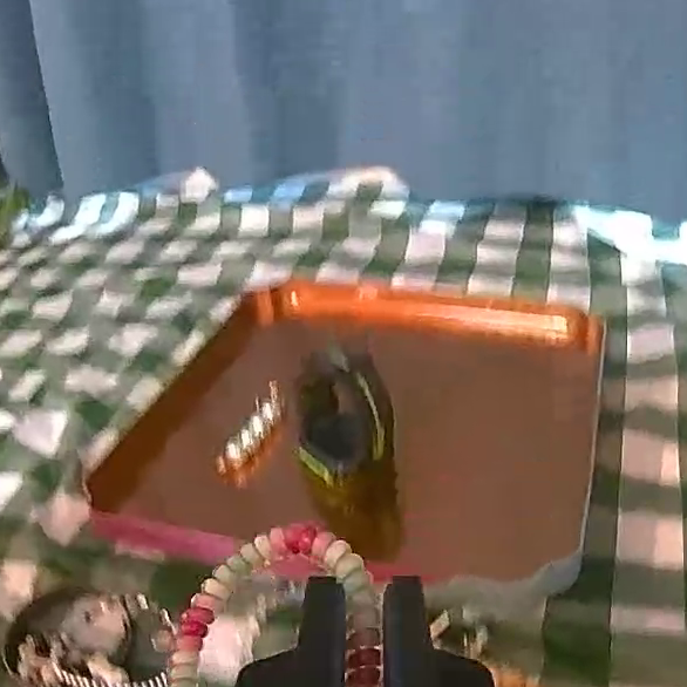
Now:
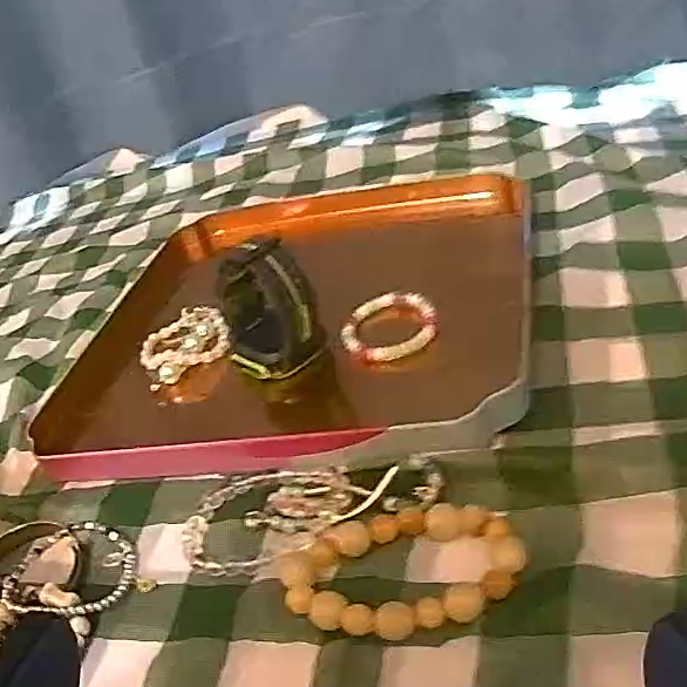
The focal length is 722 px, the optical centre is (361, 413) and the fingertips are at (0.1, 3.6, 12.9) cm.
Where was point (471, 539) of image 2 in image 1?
out of view
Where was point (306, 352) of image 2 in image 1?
[373, 467]
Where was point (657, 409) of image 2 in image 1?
out of view
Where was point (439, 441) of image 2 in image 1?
[491, 598]
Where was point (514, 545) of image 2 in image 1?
out of view
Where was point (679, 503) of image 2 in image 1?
out of view
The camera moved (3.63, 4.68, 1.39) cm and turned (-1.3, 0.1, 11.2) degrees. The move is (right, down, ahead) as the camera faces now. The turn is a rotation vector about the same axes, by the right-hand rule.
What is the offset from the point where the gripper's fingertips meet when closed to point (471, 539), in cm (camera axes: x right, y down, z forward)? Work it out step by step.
Same point in image 1: out of view, so can't triangulate
Estimated depth ≈ 24.4 cm
Right of the camera = (x − centre x) × depth / focal length = (471 − 361) × 24.4 / 722 = 3.7 cm
Down from the camera = (y − centre y) × depth / focal length = (539 − 413) × 24.4 / 722 = 4.3 cm
Offset = (right, down, depth) − fingertips = (3.7, 4.3, 24.4) − (0.1, 3.6, 12.9) = (3.6, 0.7, 11.5) cm
Between the fingers? no
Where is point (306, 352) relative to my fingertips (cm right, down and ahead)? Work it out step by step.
Same point in image 1: (373, 467)
Lens distortion: small
Without the rotation = (373, 467) rotated by (1.3, -0.1, -11.2) degrees = (380, 447)
Disparity in y = 447 − 352 = 95 px
Pixels from centre = 447 − 413 = 34 px
Depth = (focal length × move down − pixels from centre × move ahead) / disparity = (722 × 4.68 − 34 × 1.39) / 95 = (3378.96 − 47.26) / 95 = 3331.7 / 95 = 35.1 cm
Right of the camera = (x − centre x) × depth / focal length = (306 − 361) × 35.1 / 722 = -2.7 cm
Down from the camera = (y − centre y) × depth / focal length = (352 − 413) × 35.1 / 722 = -3.0 cm
Offset = (right, down, depth) − fingertips = (-2.7, -3.0, 35.1) − (0.1, 3.6, 12.9) = (-2.8, -6.6, 22.2) cm
Between the fingers? no
